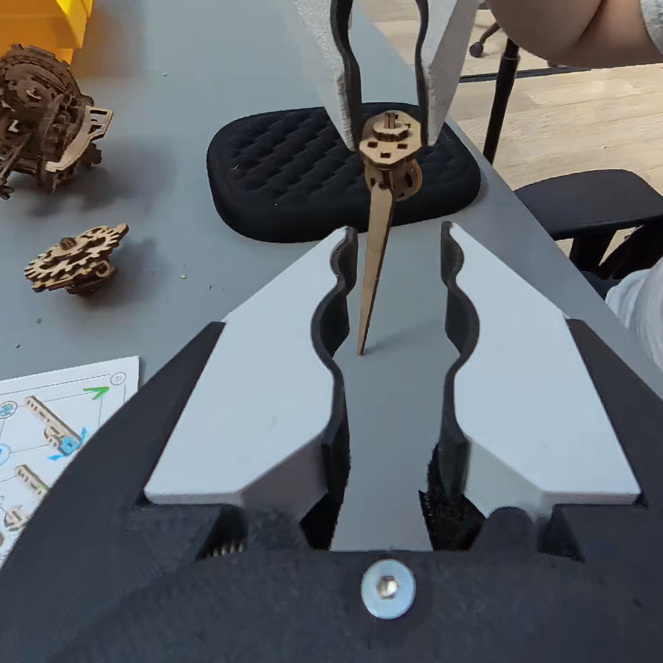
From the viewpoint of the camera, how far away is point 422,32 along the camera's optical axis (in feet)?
0.41

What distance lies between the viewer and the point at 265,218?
27.4cm

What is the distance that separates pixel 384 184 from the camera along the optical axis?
0.15 m

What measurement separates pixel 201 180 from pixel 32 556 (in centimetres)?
28.4

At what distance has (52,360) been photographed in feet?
0.78

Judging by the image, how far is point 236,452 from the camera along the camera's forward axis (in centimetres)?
7.5

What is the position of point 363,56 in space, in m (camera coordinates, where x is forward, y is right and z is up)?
(0.428, 0.033, 0.279)

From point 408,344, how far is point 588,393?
0.17 metres

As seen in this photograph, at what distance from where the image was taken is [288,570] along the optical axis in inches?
2.27

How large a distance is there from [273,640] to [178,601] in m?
0.01

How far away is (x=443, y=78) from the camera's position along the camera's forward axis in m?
0.13

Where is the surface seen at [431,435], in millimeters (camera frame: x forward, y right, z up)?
(215, 48, -46)

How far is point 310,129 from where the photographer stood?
0.32m

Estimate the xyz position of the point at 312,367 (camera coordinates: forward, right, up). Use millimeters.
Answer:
(87, -3, -6)

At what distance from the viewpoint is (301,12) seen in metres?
0.13
